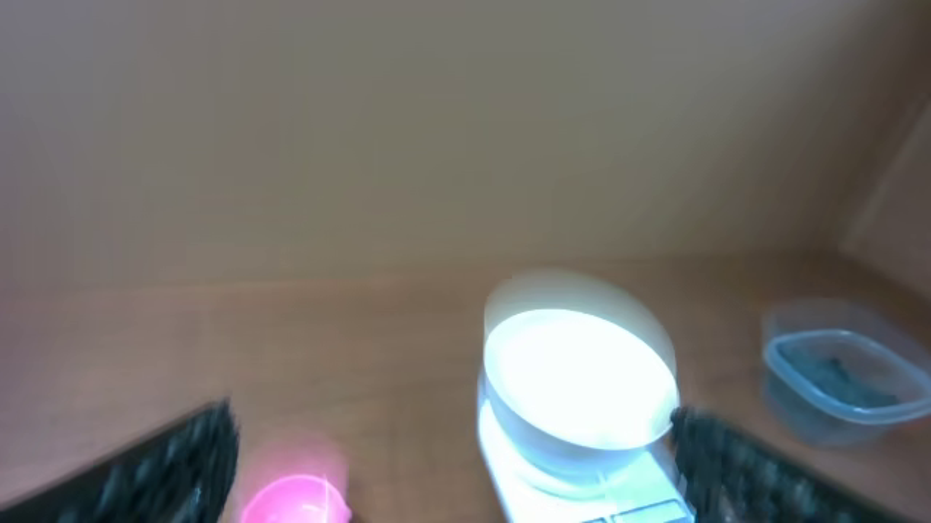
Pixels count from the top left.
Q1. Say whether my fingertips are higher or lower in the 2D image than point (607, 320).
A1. lower

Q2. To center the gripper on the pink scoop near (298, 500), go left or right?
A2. left

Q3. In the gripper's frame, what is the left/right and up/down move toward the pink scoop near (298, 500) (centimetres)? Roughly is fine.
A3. left 13, down 26

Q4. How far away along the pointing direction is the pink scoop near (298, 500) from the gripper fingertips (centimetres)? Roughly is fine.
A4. 18

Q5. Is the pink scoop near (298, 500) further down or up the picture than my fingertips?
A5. down

